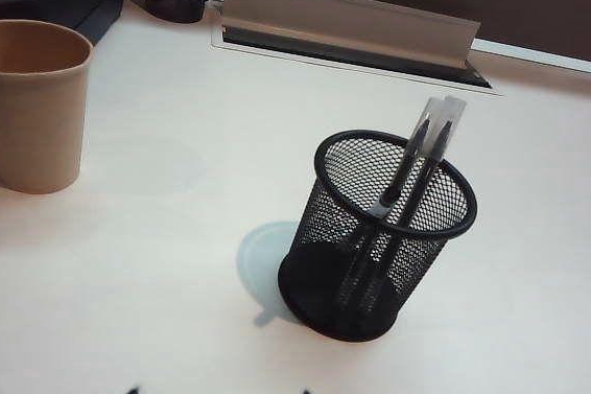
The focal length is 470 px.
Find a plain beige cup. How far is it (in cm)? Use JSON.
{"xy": [28, 105], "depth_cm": 27.3}
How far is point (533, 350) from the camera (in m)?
0.318
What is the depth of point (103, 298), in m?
0.275
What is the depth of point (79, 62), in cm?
30.4
